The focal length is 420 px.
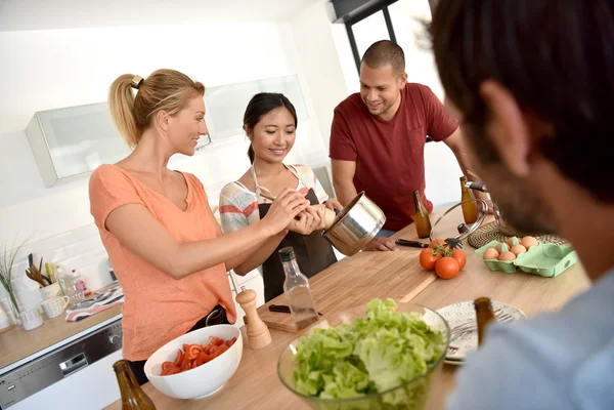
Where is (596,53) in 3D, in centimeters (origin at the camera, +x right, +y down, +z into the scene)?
(24, -13, 35)

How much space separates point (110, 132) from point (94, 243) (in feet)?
2.69

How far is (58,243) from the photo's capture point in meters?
2.94

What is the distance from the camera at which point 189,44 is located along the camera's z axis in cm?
387

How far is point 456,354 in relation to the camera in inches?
32.5

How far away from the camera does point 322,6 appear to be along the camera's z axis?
4.15 meters

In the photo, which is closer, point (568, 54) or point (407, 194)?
point (568, 54)

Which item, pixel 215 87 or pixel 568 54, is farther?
pixel 215 87

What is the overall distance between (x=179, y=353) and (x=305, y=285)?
37cm

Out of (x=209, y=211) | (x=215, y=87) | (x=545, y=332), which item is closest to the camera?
(x=545, y=332)

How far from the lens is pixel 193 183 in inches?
62.0

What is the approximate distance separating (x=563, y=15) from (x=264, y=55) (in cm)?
431

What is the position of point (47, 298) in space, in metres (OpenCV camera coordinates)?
(-1.67, 0.60, 2.69)

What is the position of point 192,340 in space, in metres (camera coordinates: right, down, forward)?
(-0.30, 0.36, 1.10)

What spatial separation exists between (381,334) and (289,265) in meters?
0.52

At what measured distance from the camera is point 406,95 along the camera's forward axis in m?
2.35

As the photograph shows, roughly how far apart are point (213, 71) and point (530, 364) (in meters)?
4.10

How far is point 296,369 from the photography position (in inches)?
28.2

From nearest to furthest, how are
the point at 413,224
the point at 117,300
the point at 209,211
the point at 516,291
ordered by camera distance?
the point at 516,291, the point at 209,211, the point at 413,224, the point at 117,300

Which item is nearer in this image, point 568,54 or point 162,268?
point 568,54

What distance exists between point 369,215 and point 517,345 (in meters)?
1.03

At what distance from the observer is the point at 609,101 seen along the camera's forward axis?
364 millimetres

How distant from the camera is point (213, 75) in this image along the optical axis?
4.02 metres
